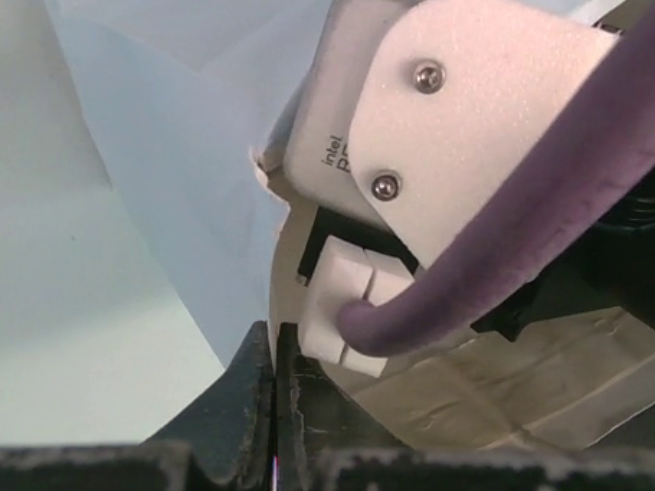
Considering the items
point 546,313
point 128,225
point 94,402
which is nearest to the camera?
point 546,313

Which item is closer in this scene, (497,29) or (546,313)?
(497,29)

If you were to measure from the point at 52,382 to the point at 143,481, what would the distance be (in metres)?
0.316

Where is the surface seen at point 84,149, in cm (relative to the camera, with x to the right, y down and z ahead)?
(-13.9, -5.5, 34.5)

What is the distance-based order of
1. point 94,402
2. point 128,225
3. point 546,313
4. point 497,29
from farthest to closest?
point 128,225 → point 94,402 → point 546,313 → point 497,29

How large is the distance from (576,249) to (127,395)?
0.810 feet

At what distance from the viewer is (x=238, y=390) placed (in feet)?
0.324

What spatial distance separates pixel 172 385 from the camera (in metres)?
0.332

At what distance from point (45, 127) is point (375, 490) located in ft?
1.172

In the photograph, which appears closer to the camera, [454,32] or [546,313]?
[454,32]

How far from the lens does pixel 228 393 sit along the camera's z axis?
0.097 metres

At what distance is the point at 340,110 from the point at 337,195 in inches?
0.62

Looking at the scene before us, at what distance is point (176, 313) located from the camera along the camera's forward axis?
34.2cm

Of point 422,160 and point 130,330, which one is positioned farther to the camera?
point 130,330

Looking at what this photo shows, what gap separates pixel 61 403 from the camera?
31.0cm

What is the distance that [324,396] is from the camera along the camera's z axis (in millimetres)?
96

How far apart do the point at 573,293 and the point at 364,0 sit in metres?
0.102

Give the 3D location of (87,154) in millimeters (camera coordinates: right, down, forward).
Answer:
(-138, -52, 345)

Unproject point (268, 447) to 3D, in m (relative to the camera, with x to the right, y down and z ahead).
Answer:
(-0.008, 0.027, 0.081)

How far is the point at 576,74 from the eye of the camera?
0.333 feet

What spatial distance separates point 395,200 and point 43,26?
0.323 metres

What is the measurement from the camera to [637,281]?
15.4 cm

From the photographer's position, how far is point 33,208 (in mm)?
328
